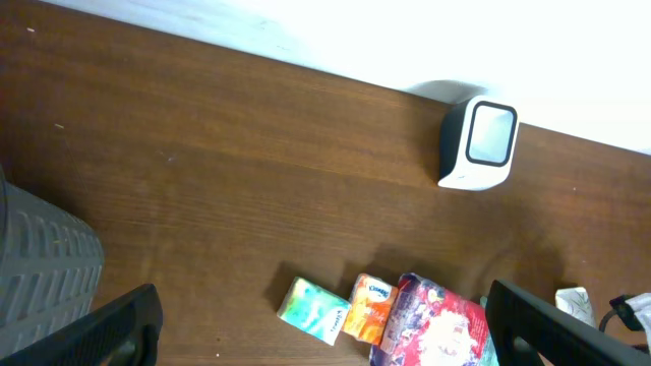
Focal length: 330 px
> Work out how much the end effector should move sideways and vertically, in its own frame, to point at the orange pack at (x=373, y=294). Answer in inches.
2.4 inches to the right, 9.5 inches down
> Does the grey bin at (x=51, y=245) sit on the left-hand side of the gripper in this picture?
yes
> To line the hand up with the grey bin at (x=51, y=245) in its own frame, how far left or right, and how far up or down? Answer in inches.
7.4 inches to the left, 2.5 inches down
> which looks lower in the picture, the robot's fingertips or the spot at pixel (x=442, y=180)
the robot's fingertips
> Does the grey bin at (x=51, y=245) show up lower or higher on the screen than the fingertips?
higher
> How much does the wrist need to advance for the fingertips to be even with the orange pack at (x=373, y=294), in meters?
0.246 meters
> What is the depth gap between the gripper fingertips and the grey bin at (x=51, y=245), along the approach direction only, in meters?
0.111 meters
